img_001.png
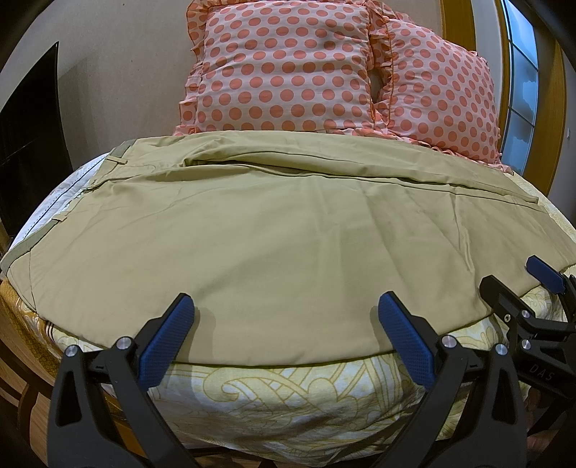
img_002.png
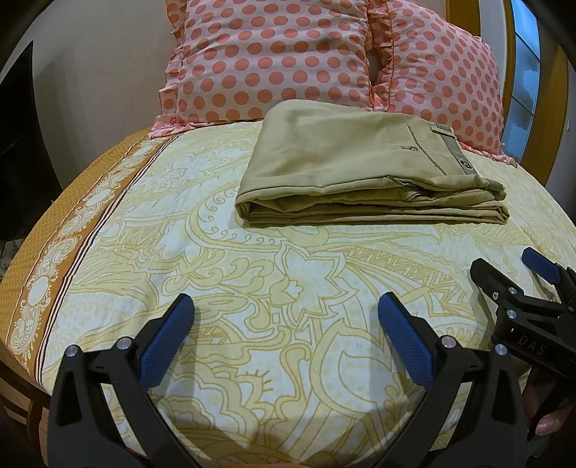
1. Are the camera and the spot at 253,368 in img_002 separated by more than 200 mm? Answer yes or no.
No.
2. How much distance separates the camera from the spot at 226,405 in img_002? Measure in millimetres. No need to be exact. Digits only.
74
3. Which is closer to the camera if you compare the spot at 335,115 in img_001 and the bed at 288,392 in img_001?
bed at 288,392 in img_001
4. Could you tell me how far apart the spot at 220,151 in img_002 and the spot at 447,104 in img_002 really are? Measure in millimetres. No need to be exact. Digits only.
487
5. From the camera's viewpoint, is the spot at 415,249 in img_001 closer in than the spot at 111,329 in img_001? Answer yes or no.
No.
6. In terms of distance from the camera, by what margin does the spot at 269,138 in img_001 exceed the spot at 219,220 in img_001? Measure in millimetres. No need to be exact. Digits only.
196
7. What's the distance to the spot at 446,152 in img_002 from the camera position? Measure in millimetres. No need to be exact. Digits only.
244
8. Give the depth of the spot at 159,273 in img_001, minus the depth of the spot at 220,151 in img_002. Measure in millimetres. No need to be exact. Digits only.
-143
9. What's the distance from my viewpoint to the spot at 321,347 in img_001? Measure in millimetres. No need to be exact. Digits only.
94
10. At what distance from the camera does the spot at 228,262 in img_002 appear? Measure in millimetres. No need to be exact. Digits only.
136
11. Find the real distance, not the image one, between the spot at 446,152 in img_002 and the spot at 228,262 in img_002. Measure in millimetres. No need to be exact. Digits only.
322
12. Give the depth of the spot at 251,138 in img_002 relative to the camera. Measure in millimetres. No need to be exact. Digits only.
297
